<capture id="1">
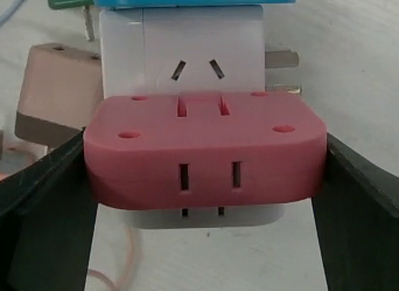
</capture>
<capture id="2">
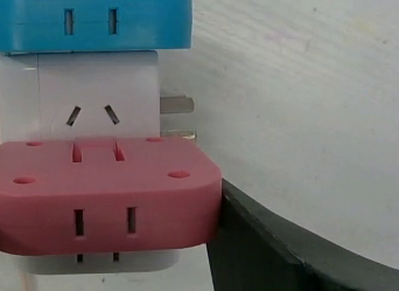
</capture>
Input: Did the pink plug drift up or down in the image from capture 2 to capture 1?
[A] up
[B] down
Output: [A]
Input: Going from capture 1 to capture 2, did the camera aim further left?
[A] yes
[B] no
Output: [B]
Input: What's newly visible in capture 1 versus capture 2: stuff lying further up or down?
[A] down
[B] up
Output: [A]
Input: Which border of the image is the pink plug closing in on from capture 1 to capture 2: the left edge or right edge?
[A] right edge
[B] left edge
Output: [B]
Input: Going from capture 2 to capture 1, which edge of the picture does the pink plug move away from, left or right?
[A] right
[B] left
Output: [B]
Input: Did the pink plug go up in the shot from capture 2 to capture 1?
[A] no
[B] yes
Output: [B]
